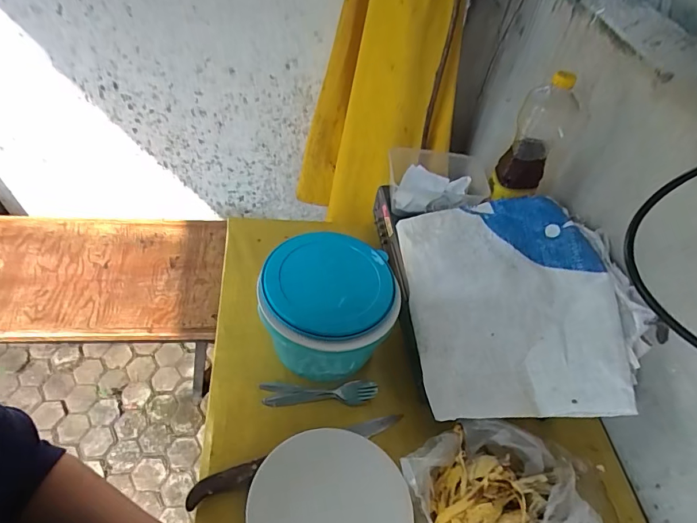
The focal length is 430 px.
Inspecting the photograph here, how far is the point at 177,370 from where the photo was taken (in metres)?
1.412

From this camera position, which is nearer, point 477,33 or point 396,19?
point 396,19

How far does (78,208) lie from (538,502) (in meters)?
1.343

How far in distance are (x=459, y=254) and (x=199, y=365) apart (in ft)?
3.513

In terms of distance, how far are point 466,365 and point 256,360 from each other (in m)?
0.313

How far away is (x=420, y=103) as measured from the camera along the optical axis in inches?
39.96

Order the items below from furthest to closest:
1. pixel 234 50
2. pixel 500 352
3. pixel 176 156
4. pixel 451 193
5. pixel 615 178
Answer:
pixel 176 156, pixel 234 50, pixel 451 193, pixel 615 178, pixel 500 352

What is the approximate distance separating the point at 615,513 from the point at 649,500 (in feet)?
0.177

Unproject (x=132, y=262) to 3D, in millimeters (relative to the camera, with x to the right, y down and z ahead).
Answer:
(-556, 6, 1091)

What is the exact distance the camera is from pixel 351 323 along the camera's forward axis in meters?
0.586

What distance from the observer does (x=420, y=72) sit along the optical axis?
0.950 m

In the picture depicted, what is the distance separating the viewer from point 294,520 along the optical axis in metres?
0.503

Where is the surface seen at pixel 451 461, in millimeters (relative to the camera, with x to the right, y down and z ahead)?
(135, 263, 556)

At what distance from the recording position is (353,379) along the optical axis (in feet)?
2.144

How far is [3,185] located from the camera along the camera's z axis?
1.171 m

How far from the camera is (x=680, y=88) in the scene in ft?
1.934

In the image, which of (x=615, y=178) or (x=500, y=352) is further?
(x=615, y=178)

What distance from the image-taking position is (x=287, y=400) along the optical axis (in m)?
0.629

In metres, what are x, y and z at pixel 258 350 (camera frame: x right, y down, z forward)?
(-0.144, 0.143, 0.675)

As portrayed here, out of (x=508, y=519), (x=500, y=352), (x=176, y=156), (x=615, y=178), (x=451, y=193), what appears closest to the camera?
(x=508, y=519)

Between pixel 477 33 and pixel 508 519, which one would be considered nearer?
pixel 508 519

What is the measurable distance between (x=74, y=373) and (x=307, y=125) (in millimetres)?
1122

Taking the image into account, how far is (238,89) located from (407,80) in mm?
395
